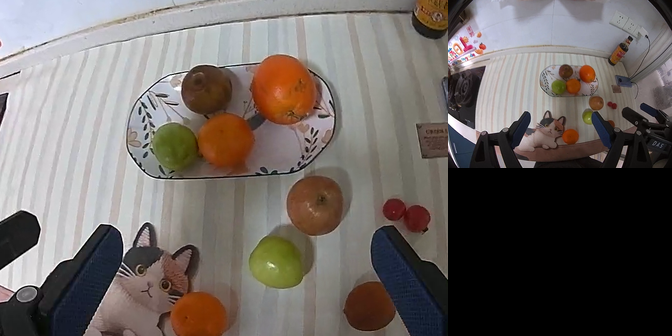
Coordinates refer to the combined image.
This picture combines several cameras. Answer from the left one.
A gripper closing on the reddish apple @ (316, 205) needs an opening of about 6.0 cm.
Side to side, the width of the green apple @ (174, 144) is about 5.3 cm.
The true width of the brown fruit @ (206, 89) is 6.5 cm.
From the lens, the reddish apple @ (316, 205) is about 29.7 cm away.
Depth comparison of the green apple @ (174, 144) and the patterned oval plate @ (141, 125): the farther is the patterned oval plate.
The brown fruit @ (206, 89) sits 37.5 cm from the camera.
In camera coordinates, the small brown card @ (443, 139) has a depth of 35.1 cm.
